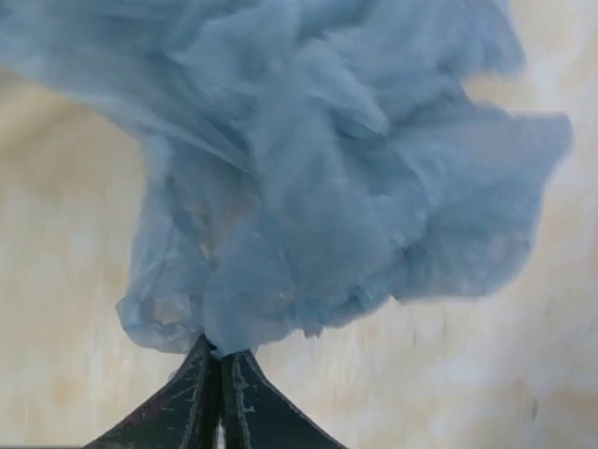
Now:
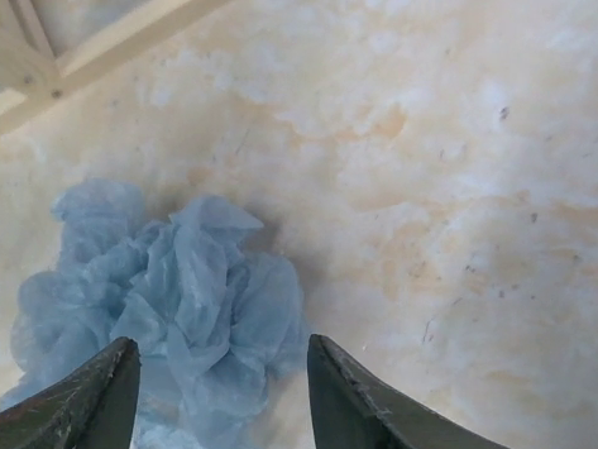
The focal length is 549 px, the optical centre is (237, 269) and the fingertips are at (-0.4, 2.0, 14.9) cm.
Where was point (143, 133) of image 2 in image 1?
out of view
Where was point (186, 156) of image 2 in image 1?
[44, 355]
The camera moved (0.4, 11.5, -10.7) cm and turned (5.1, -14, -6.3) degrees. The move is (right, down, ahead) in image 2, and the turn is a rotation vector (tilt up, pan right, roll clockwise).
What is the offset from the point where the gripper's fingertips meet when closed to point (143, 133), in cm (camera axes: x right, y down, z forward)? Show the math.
Match in image 1: out of view, so can't triangulate
Depth ≈ 32.9 cm
Right of the camera = (x − centre x) × depth / focal length = (143 − 237) × 32.9 / 549 = -5.6 cm
Down from the camera = (y − centre y) × depth / focal length = (133 − 269) × 32.9 / 549 = -8.2 cm
Offset = (right, down, depth) − fingertips = (-5.6, -8.2, 32.9) − (-0.4, 2.0, 14.9) = (-5.2, -10.2, 18.0) cm
Between the fingers? no
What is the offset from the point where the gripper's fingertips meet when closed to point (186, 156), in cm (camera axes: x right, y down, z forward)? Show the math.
Match in image 1: (44, 355)
Lens distortion: small
With the camera's turn undone = (44, 355) rotated by (-5.1, 14, 6.3) degrees = (173, 386)
Disparity in y = 386 − 156 = 230 px
Pixels from centre = 386 − 269 = 117 px
Depth = (focal length × move down − pixels from centre × move ahead) / disparity = (549 × 11.5 − 117 × (-10.7)) / 230 = (6313.5 − (-1251.9)) / 230 = 7565.4 / 230 = 32.9 cm
Right of the camera = (x − centre x) × depth / focal length = (186 − 237) × 32.9 / 549 = -3.1 cm
Down from the camera = (y − centre y) × depth / focal length = (156 − 269) × 32.9 / 549 = -6.8 cm
Offset = (right, down, depth) − fingertips = (-3.1, -6.8, 32.9) − (-0.4, 2.0, 14.9) = (-2.7, -8.8, 18.0) cm
Between the fingers? no
